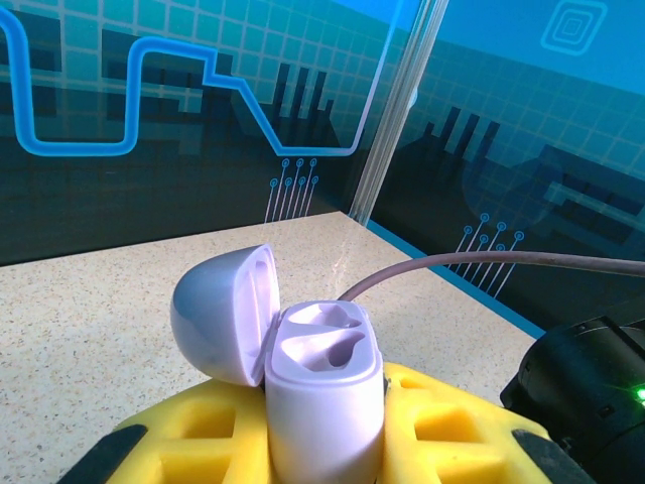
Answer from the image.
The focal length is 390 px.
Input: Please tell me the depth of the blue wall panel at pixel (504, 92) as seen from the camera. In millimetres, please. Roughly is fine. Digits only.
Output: 714
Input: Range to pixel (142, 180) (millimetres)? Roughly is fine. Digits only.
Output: 562
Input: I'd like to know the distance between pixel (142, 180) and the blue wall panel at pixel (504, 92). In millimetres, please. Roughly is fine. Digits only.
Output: 639
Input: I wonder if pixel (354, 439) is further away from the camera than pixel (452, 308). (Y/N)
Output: N
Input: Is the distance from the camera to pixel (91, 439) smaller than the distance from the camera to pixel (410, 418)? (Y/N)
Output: N
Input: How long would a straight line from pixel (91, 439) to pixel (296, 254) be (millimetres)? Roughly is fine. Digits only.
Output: 428
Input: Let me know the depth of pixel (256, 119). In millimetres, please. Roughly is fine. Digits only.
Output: 646
